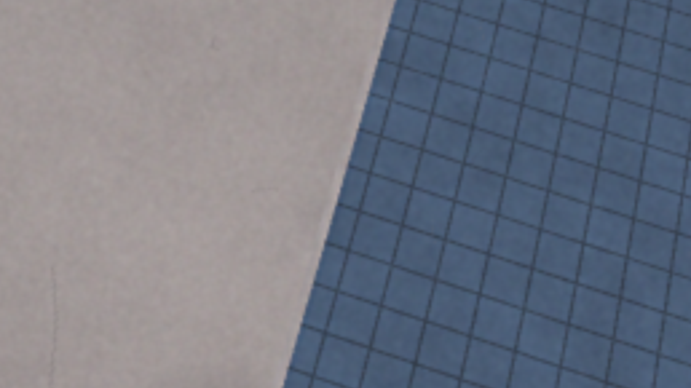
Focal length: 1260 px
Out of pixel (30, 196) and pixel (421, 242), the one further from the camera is pixel (421, 242).
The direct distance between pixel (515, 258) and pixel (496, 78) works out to 0.17 m.
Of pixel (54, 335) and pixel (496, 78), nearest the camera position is pixel (54, 335).
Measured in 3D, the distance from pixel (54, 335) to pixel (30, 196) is 0.03 m.
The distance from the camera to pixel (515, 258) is 1.08 m.
